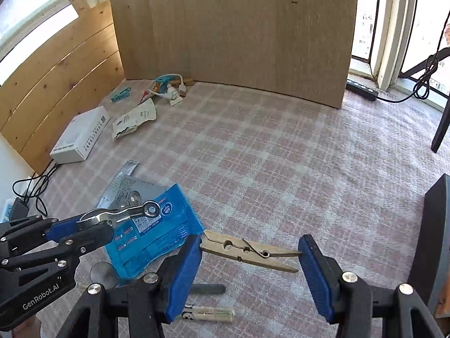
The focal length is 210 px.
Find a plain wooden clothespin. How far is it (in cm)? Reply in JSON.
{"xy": [246, 251], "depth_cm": 11.2}
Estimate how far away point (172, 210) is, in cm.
21.2
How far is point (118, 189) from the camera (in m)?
0.23
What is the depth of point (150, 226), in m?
0.21
